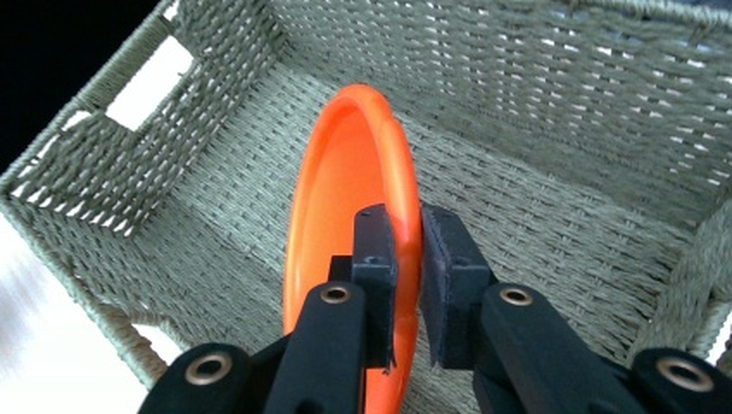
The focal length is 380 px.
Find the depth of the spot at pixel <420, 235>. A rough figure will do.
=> Approx. 0.09 meters.
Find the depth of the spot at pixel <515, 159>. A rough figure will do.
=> Approx. 0.27 meters.
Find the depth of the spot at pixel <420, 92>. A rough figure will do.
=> Approx. 0.32 meters.
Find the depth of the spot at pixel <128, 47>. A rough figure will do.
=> Approx. 0.27 meters.
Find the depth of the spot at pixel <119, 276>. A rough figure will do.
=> Approx. 0.25 meters.
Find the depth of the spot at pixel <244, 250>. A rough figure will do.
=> Approx. 0.31 meters.
